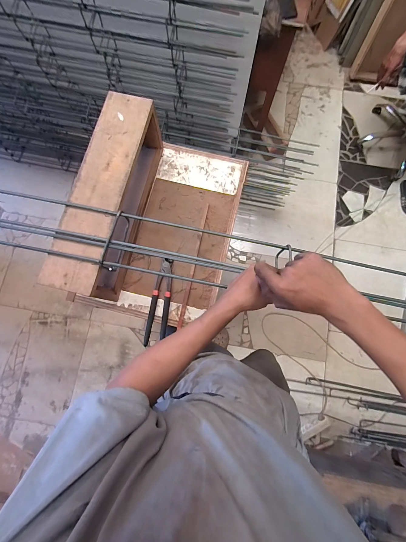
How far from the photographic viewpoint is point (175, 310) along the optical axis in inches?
22.79

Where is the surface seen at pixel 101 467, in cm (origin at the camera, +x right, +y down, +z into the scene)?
(-10.1, 19.5, 23.1)

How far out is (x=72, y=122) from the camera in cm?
155.6

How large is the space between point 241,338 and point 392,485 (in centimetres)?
85.8

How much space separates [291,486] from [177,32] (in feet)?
4.429

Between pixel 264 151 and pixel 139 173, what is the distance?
1342 mm

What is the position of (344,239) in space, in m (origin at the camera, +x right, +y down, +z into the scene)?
(0.986, -0.216, 1.620)

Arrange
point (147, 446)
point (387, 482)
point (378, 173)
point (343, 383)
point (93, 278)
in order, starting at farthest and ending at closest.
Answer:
point (378, 173) > point (343, 383) > point (387, 482) > point (93, 278) > point (147, 446)

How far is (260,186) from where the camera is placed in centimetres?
159.4

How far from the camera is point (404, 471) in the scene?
115.4 cm

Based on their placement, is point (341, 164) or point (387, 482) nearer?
point (387, 482)

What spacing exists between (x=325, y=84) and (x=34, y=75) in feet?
6.769

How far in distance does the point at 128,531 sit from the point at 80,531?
0.119ft

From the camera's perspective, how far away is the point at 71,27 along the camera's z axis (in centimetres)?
109.6

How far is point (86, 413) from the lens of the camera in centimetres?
29.3

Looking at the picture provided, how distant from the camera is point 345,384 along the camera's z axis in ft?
4.614

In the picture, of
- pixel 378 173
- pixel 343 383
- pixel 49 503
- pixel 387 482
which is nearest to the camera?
pixel 49 503

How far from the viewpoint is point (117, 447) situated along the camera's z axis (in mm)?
256

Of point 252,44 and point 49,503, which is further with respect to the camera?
point 252,44

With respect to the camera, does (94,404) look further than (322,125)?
No

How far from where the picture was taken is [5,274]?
1.548 meters

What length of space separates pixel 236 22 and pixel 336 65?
5.264 feet

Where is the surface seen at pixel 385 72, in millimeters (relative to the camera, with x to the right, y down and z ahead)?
(950, -1031, 1214)
